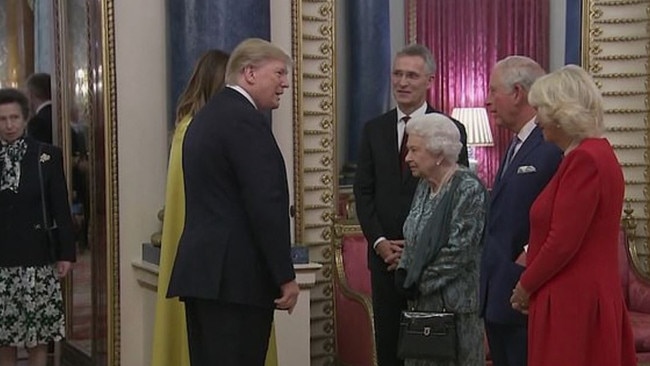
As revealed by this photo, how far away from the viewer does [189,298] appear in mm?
3443

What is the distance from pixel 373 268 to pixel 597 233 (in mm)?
1376

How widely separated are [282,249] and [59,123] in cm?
300

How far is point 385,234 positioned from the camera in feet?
13.8

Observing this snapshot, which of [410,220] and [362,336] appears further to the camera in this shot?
[362,336]

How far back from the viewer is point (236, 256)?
3330 millimetres

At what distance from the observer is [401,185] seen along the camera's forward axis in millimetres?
4223

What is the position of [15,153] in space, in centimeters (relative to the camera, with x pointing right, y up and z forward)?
(-149, 14, 487)

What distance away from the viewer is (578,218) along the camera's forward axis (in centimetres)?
296

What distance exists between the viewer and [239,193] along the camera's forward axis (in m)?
3.35

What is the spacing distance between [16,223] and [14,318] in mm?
456

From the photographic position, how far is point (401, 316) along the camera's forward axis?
398 cm

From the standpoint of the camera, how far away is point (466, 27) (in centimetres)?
816

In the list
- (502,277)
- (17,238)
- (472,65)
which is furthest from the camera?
(472,65)

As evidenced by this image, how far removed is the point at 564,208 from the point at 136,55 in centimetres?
269

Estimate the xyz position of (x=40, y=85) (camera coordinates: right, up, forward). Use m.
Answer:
(-1.87, 0.64, 6.64)

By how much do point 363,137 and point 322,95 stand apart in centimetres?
134

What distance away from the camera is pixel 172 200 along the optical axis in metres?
4.02

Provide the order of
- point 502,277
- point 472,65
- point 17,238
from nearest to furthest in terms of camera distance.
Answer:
point 502,277 → point 17,238 → point 472,65

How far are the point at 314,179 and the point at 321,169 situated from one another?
7 cm

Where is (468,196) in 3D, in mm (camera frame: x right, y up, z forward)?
(519, -49, 3660)

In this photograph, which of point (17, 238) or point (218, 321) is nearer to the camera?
point (218, 321)

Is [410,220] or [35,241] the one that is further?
[35,241]
